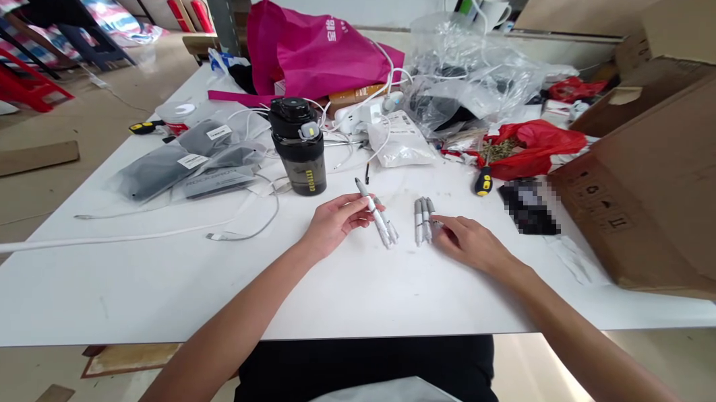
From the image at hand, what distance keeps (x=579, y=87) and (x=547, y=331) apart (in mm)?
1080

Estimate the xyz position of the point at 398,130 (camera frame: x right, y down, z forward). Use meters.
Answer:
(0.101, -0.229, 0.565)

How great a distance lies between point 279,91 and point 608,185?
0.811 metres

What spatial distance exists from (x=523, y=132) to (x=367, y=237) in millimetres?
565

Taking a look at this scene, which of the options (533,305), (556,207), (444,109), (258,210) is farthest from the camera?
(444,109)

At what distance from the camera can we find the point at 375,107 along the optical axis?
0.567m

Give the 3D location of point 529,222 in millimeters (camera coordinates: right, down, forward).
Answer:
(376, 64, 472)

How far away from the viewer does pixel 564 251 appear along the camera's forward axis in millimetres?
429

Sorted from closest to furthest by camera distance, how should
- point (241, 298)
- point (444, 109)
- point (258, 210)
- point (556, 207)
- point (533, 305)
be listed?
1. point (241, 298)
2. point (533, 305)
3. point (258, 210)
4. point (556, 207)
5. point (444, 109)

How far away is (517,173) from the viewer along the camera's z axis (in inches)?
21.14

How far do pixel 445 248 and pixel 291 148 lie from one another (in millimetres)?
349

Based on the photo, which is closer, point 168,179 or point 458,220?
point 458,220

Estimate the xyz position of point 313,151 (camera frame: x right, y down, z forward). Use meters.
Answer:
(-0.075, -0.107, 0.368)

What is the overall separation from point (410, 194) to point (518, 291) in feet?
0.983

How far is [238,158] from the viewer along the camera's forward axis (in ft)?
1.525

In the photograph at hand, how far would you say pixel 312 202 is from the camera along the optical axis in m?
0.457

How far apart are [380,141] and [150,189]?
518mm

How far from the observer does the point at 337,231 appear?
30.7cm

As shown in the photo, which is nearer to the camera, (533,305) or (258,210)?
(533,305)

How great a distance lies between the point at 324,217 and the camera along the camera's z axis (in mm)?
315

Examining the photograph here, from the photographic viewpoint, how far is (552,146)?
478mm

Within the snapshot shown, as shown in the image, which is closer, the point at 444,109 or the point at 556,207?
the point at 556,207

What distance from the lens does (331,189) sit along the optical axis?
19.27 inches
